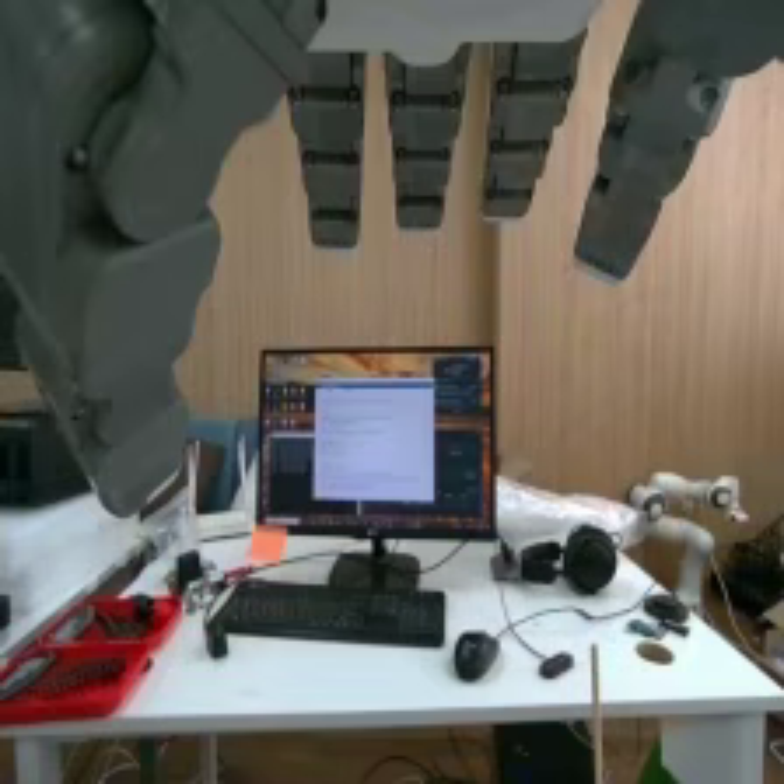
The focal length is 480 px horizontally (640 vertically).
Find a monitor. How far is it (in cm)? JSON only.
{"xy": [376, 446], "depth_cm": 107.7}
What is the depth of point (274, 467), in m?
1.097
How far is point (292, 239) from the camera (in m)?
2.749
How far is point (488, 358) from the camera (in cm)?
107.0
